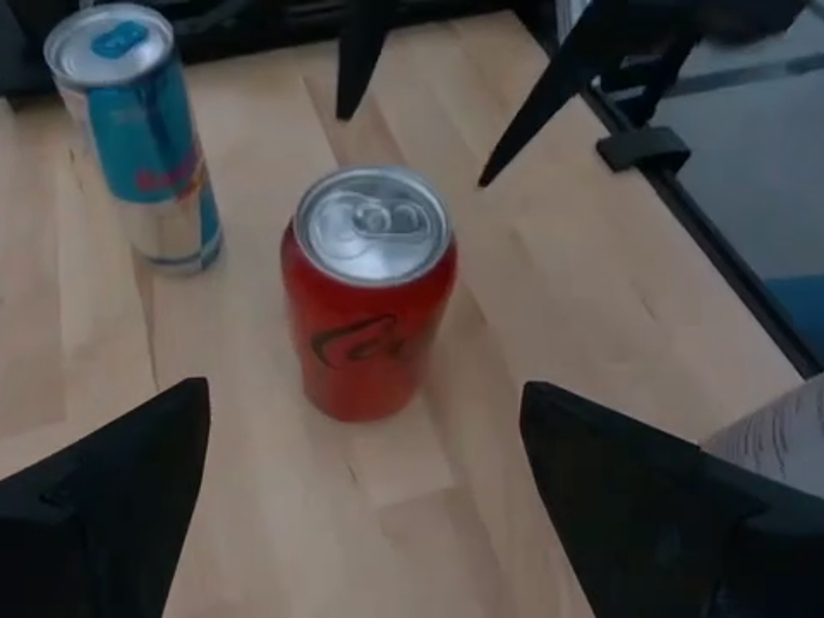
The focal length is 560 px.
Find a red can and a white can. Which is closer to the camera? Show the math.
Red can: pixel (369, 242), depth ≈ 19.0 cm
White can: pixel (804, 440), depth ≈ 16.5 cm
Compare the depths: 16.5 < 19.0
Closer to the camera: white can
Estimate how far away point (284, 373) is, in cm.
29.9
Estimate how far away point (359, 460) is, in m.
0.28
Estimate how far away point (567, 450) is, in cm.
9.2
